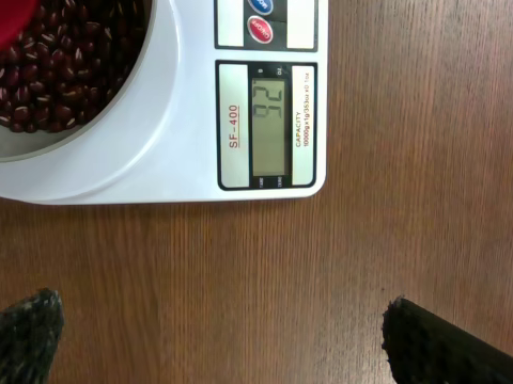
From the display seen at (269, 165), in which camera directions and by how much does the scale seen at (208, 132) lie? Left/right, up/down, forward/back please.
left: 0.033m, up: 0.017m and back: 0.008m
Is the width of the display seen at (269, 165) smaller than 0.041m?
yes
